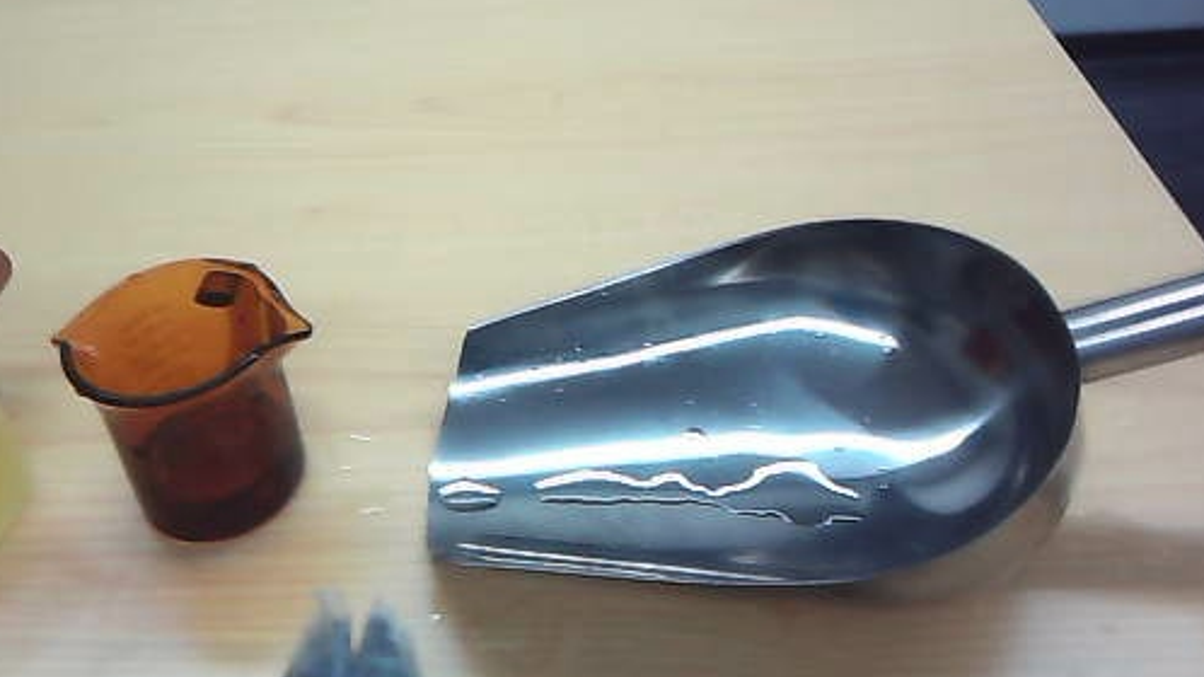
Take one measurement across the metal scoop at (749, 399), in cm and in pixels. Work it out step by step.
Physical size ≈ 16.1 cm
Endpoints: (450, 384), (1078, 417)
Size in pixels = √((1078 − 450)² + (417 − 384)²) = 629 px
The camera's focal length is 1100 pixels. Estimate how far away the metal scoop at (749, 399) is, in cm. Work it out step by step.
Depth = focal length × physical size / size in pixels = 1100 × 16.1 / 629 = 28.2 cm
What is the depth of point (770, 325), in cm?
31.5
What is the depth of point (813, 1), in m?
0.54
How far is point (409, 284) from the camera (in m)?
0.40
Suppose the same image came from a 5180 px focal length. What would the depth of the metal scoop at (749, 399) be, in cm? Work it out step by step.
Depth = focal length × physical size / size in pixels = 5180 × 16.1 / 629 = 132.6 cm
